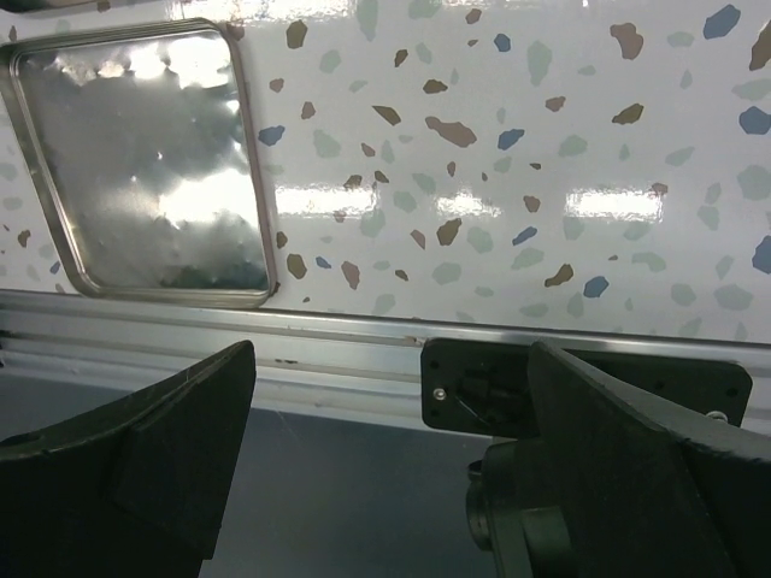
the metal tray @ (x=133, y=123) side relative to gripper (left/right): left
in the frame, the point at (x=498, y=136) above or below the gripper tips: above
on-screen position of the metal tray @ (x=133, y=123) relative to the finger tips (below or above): above
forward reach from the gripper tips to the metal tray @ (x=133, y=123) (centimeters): 21.5
